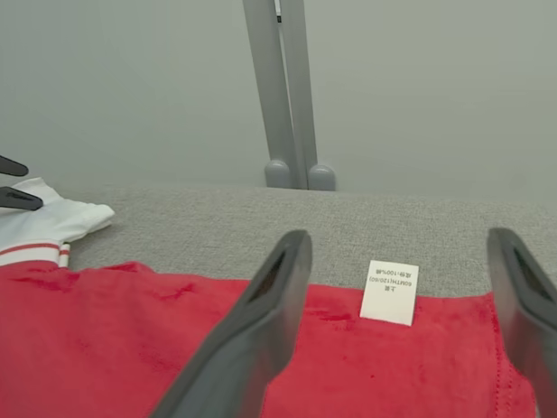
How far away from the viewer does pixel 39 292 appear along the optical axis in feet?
0.894

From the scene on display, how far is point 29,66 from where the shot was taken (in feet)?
2.423

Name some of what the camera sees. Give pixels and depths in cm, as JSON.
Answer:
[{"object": "white tag", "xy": [389, 292], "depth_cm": 22.6}]

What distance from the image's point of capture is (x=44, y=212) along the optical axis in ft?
1.134

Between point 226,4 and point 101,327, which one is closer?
point 101,327

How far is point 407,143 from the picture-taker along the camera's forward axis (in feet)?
1.975

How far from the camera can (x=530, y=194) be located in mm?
581

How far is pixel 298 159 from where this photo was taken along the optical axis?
0.678m

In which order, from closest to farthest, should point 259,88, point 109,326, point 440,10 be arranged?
1. point 109,326
2. point 440,10
3. point 259,88

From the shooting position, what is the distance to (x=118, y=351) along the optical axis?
0.228 meters

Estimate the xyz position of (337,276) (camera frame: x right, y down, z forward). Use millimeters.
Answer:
(34, 39, 258)

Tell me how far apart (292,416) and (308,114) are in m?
0.498

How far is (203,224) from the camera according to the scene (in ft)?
1.081

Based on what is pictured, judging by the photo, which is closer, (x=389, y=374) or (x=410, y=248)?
(x=389, y=374)

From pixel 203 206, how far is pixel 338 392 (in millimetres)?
200

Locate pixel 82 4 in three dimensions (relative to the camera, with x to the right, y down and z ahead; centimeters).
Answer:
(-25.6, -27.3, 65.6)

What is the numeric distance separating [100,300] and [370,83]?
439mm

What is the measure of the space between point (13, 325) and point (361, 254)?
186mm
